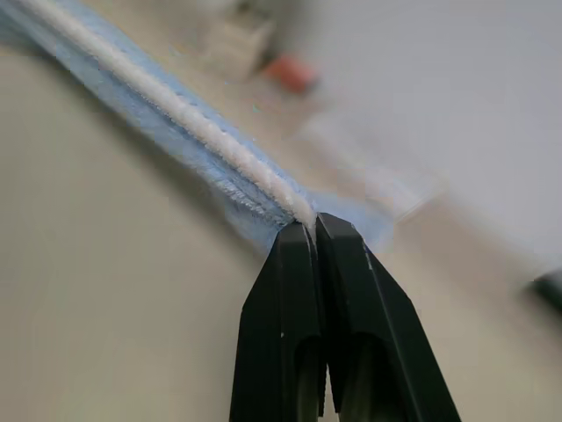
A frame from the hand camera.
> is the point at (248, 175) behind the point at (349, 401) depth-wise
yes
> Please report the distance between the lens and the point at (304, 221). [centimetres] Reply in plain English.
It's about 9.1 centimetres away.
> Find the distance between the point at (299, 268) and the camera. [centimetres] Reply in plain English.
Depth: 7.0 centimetres.
> Let me know the depth of the point at (322, 222). [centimetres] Reply in plain English.
Maybe 8.5 centimetres.
> I'm wondering how far the point at (248, 175) is from the point at (357, 276). [centimetres] Reply in plain English.
About 4.4 centimetres.
> How far would I have to move to get from the point at (299, 268) to the point at (245, 325) in a straight line? [centimetres] Reply in plain English.
The distance is about 1.6 centimetres.
> How far from the camera would you say the point at (357, 276) is? [centimetres] Reply in plain English.
I'd estimate 6.7 centimetres.
> Need depth of the point at (245, 325) from the camera. [centimetres] Reply in plain English.
6.3 centimetres, roughly.
